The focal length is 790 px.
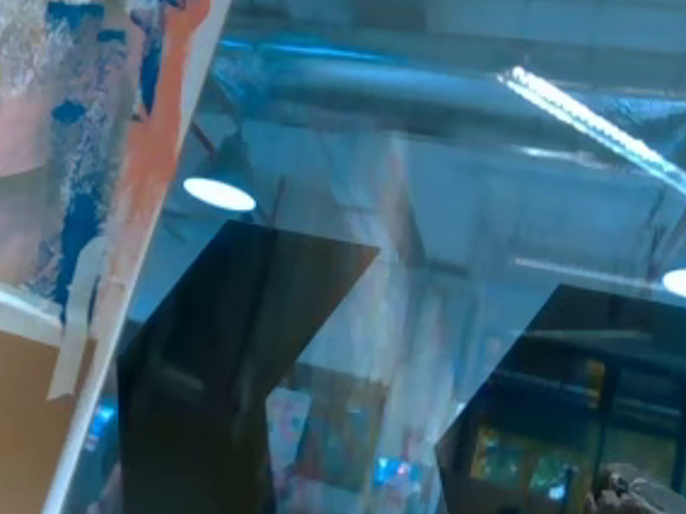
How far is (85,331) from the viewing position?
35.81 inches

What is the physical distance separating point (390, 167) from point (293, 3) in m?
0.29

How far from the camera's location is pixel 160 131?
99.2 centimetres

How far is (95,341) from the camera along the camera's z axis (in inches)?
36.63

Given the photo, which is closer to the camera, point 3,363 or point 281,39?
point 3,363

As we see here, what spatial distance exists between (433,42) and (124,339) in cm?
55.5

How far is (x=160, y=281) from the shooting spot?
3.287 feet

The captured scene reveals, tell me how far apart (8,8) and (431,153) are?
0.52 meters

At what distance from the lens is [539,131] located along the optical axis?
0.97 metres

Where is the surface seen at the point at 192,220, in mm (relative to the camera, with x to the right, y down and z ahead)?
(-200, -48, 1015)

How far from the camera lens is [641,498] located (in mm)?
86

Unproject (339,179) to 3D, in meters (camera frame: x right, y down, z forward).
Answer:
(-0.007, -0.098, 0.993)

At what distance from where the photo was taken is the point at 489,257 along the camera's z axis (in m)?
0.93

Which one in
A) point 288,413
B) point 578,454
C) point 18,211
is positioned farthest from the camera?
point 288,413

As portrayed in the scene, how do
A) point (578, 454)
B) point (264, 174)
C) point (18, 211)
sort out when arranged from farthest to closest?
point (264, 174), point (578, 454), point (18, 211)

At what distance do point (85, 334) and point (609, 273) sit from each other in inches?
23.73

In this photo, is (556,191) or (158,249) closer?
(556,191)

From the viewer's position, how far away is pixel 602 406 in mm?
863

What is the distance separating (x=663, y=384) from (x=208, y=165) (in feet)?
1.96

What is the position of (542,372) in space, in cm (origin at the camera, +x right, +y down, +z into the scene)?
(21.2, 12.5, 88.2)

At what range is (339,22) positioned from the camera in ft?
3.49

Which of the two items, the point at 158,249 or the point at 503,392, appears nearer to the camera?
the point at 503,392

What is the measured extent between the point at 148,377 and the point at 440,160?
1.482 ft
